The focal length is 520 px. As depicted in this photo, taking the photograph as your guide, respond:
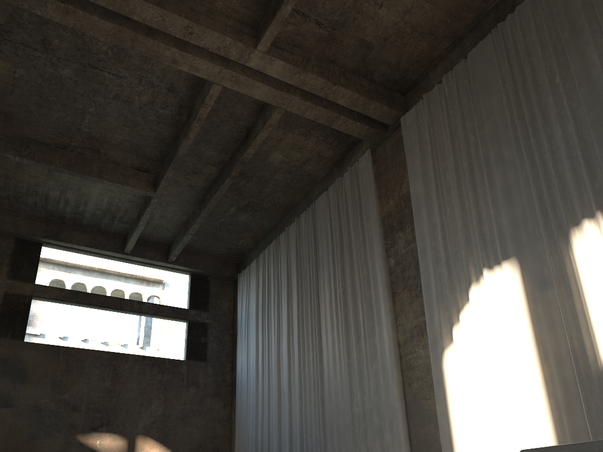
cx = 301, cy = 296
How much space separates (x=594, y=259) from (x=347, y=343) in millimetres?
5648

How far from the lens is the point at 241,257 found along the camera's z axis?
18.3 meters

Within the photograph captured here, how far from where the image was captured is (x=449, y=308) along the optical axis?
8901mm

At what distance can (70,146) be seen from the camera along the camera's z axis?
1265 cm

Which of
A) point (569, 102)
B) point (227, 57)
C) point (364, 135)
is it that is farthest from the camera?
point (364, 135)

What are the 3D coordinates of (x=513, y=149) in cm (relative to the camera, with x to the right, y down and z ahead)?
(338, -234, 827)

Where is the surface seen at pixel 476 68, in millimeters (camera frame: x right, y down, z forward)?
(3152, -4107, 9342)

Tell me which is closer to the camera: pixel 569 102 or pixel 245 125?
pixel 569 102

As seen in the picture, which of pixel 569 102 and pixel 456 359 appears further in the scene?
pixel 456 359

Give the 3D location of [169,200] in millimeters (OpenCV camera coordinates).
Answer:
(-3795, -2756, 14921)

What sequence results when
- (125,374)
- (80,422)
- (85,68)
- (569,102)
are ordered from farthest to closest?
(125,374) > (80,422) > (85,68) > (569,102)

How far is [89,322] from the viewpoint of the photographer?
41.8 meters

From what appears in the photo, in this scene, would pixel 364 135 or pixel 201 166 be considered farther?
pixel 201 166

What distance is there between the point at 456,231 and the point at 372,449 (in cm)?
442

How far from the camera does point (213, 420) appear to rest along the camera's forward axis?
16.5 metres

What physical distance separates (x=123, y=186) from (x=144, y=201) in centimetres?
151

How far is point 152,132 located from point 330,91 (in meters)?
4.51

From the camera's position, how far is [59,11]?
872 centimetres

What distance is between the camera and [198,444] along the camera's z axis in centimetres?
1597

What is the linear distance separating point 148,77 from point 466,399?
884 centimetres

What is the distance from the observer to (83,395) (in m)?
14.8

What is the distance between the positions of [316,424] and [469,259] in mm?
5472

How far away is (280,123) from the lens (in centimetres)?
1214
